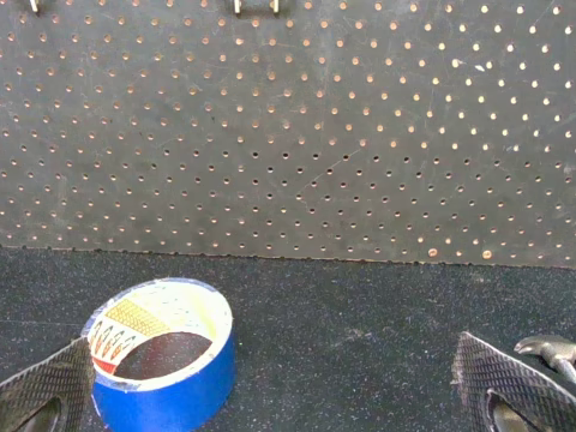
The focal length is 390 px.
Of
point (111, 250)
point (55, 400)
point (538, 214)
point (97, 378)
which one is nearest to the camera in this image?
point (55, 400)

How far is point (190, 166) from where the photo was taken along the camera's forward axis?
0.341 m

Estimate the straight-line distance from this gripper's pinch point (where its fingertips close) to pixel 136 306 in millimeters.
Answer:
194

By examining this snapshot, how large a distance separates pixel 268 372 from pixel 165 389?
0.269ft

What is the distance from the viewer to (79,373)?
0.088m

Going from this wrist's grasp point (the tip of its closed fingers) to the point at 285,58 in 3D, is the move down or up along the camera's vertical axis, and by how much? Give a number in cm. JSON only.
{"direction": "up", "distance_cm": 15.1}

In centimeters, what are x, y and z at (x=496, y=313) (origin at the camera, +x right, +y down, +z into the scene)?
(16.9, 8.0, 32.3)

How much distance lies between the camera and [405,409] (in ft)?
0.809

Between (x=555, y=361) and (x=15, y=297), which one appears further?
(x=15, y=297)

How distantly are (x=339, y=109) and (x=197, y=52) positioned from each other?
119mm

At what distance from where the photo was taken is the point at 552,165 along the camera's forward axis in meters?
0.332

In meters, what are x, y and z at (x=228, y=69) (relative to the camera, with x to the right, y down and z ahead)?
(-0.046, -0.114, 0.304)

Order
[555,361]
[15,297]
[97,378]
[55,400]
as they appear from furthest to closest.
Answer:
[15,297]
[555,361]
[97,378]
[55,400]

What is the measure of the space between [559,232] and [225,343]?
316 millimetres

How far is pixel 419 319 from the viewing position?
31.5 centimetres

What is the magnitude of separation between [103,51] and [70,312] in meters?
0.209

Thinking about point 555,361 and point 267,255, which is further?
point 267,255

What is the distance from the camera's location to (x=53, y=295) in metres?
0.324

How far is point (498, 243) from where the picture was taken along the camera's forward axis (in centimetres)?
36.6

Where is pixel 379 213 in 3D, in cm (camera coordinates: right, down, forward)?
(8.2, -0.3, 35.5)

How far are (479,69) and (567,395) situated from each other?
0.289m

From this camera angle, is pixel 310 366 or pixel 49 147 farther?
pixel 49 147

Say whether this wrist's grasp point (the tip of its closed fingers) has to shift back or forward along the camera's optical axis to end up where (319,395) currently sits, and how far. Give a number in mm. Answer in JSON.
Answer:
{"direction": "forward", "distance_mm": 154}

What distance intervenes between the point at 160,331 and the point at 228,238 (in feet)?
0.367

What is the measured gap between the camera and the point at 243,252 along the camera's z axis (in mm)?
377

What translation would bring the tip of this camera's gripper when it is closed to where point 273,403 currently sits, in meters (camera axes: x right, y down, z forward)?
(-0.006, 0.087, 0.147)

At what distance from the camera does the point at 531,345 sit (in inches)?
11.09
